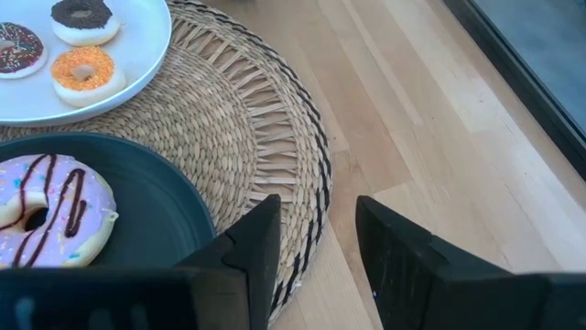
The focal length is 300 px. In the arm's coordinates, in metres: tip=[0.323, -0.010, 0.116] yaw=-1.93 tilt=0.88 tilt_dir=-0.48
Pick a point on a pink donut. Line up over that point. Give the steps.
Pink donut: at (50, 215)
Spot straight below the gripper: (282, 273)
Error right in the image ~ -0.141 m
Error up in the image ~ 0.019 m
Image right, in the arm's axes = (cos(yaw), sin(yaw)) = (cos(-1.93), sin(-1.93)) = (-0.352, -0.936)
Image up, in the arm's axes = (-sin(yaw), cos(yaw)) = (0.936, -0.352)
Move = error right * image right + error up * image up = -0.141 * (-0.352, -0.936) + 0.019 * (0.936, -0.352) = (0.067, 0.125) m
New position = tip + move = (0.323, -0.010) + (0.067, 0.125) = (0.390, 0.115) m
Distance to move = sqrt(0.067**2 + 0.125**2) = 0.142 m
Lined up already (within 0.02 m)? 0.142 >= 0.02, so no
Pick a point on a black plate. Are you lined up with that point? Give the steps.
Black plate: at (165, 206)
Spot straight below the gripper: (282, 273)
Error right in the image ~ -0.087 m
Error up in the image ~ 0.039 m
Image right, in the arm's axes = (cos(yaw), sin(yaw)) = (cos(-1.93), sin(-1.93)) = (-0.352, -0.936)
Image up, in the arm's axes = (-sin(yaw), cos(yaw)) = (0.936, -0.352)
Move = error right * image right + error up * image up = -0.087 * (-0.352, -0.936) + 0.039 * (0.936, -0.352) = (0.067, 0.068) m
New position = tip + move = (0.323, -0.010) + (0.067, 0.068) = (0.390, 0.058) m
Distance to move = sqrt(0.067**2 + 0.068**2) = 0.095 m
Lined up (within 0.02 m)? 0.095 >= 0.02, so no
